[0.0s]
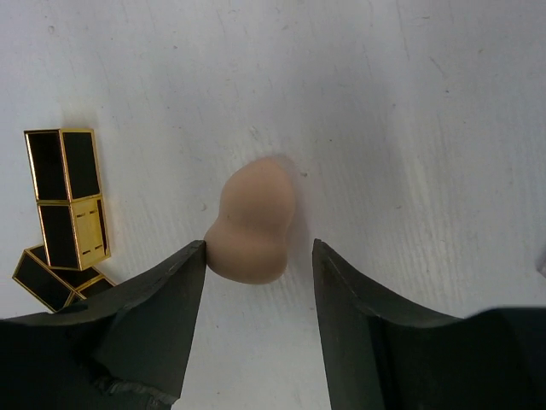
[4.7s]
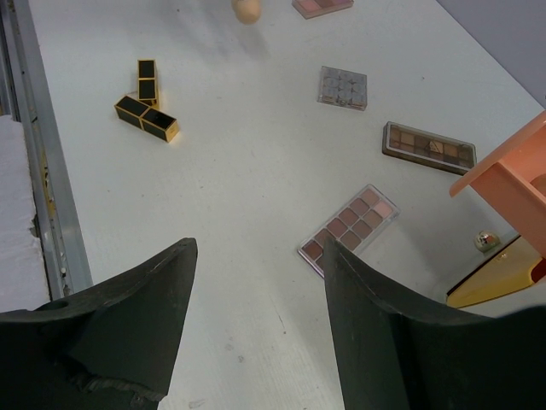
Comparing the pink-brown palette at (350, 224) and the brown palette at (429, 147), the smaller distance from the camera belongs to the pink-brown palette.
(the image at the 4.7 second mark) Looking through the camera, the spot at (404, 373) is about 61 mm away.
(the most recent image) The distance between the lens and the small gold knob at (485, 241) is 333 mm.
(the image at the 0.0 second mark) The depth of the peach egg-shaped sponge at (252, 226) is 142 mm.
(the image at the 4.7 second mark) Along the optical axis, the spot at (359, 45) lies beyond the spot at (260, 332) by 229 mm.
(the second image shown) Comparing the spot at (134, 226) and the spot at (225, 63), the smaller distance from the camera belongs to the spot at (134, 226).
